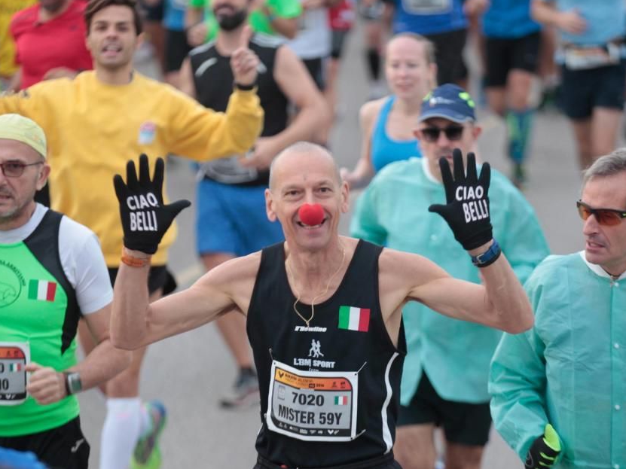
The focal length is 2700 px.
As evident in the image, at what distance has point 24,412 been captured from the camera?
964 cm

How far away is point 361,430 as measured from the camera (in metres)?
8.48

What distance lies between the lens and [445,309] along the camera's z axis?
27.6 ft

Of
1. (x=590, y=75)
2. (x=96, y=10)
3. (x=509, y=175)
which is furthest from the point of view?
(x=509, y=175)

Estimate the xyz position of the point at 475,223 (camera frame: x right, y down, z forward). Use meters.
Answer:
(0.47, -0.03, 7.82)

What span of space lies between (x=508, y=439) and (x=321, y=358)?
0.81m

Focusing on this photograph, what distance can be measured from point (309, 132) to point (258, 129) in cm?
212

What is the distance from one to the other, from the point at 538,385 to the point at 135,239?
1.65m

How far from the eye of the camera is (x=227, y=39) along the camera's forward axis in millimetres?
15244

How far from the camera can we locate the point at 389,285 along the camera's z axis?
8.45 m

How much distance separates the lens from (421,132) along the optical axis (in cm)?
1165

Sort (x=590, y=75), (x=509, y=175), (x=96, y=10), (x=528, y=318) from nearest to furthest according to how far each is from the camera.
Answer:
(x=528, y=318) < (x=96, y=10) < (x=590, y=75) < (x=509, y=175)

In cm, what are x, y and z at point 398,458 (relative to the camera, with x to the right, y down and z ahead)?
(35, 92, 1107)

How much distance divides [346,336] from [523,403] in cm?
82

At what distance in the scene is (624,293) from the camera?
28.2ft

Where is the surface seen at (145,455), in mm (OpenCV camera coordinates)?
(-810, 1072, 13082)

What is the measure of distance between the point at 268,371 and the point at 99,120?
408cm

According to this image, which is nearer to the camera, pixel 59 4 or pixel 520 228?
pixel 520 228

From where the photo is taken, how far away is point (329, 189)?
847cm

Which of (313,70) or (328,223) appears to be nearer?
(328,223)

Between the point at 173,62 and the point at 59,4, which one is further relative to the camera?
the point at 173,62

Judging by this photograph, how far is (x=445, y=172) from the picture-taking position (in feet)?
25.8

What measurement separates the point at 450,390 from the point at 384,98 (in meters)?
4.24
